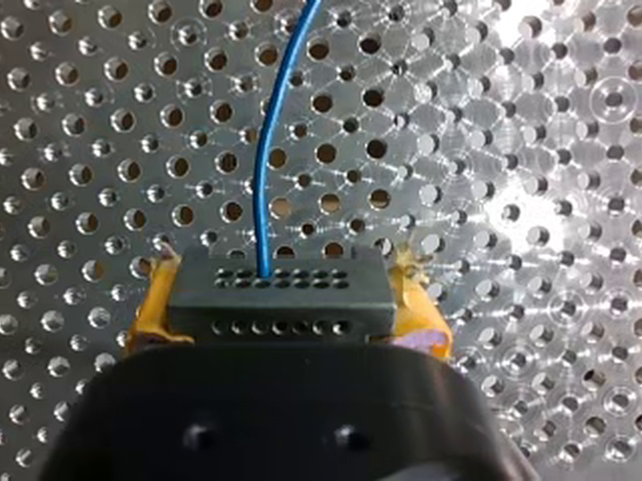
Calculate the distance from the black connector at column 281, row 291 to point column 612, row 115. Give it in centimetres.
18.1 cm.
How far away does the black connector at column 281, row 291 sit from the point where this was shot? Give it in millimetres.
116 mm.
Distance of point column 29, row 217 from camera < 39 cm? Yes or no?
Yes.
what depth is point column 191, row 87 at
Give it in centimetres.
23.8 cm.
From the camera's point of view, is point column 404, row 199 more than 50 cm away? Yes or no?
No.
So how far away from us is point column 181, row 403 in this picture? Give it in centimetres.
7.6 cm.
